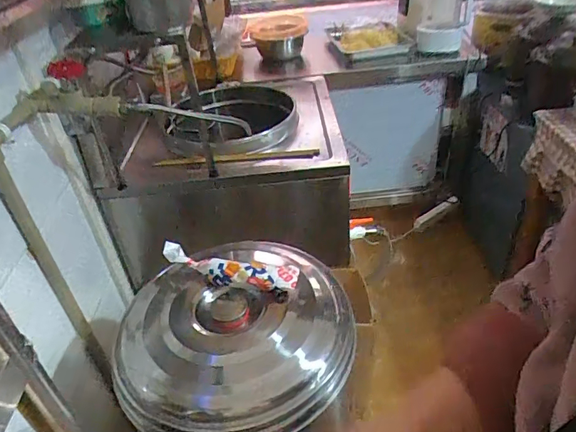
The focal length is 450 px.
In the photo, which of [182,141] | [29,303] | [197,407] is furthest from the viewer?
[182,141]

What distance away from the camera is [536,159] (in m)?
1.313

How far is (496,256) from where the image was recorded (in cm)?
175.8

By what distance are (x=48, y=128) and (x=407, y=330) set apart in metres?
1.220

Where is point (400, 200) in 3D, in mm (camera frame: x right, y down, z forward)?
(467, -64, 1882)

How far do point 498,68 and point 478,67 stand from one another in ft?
0.322

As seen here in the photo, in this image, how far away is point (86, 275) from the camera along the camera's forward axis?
112.0 cm

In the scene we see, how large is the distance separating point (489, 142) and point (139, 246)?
4.011 ft

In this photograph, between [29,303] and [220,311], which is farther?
[29,303]

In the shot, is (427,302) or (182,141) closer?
(182,141)

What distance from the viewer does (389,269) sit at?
167.8 cm

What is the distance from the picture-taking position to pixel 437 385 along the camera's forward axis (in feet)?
1.184

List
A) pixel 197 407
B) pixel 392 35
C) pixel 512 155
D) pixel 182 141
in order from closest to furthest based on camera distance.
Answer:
1. pixel 197 407
2. pixel 182 141
3. pixel 512 155
4. pixel 392 35

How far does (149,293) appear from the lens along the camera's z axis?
3.128 feet

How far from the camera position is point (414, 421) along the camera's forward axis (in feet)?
1.127

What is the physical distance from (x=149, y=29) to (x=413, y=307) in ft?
4.102

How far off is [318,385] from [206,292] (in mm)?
248

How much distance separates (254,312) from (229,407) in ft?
0.580

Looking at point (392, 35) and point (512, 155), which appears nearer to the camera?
point (512, 155)

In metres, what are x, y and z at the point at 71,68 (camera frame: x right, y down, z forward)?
(-0.406, -0.276, 0.847)

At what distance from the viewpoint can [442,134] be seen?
1.753 metres

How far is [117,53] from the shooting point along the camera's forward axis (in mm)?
1126

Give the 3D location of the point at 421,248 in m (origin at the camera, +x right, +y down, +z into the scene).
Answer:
(0.508, 0.123, 1.731)
